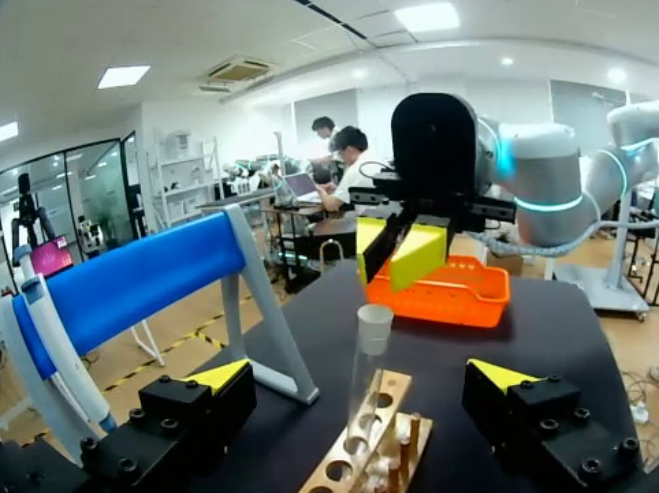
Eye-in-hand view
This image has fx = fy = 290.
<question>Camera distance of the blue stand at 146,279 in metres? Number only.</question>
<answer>0.23</answer>
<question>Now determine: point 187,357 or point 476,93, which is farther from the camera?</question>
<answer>point 476,93</answer>
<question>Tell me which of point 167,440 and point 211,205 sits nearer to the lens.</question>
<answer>point 167,440</answer>
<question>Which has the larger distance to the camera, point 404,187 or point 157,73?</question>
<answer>point 157,73</answer>
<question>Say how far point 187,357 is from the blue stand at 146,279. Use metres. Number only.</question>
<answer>1.77</answer>
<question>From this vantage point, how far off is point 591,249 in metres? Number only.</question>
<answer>2.51</answer>
